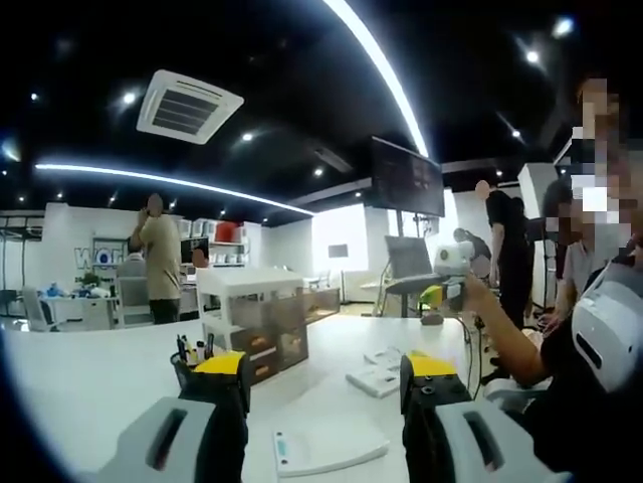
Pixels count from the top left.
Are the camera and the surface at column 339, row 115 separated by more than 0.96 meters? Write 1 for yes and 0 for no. 1
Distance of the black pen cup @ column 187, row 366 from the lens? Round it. 0.3 meters
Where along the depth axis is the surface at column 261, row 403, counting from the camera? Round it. 0.3 meters
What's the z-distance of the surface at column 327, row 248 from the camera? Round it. 5.7 meters
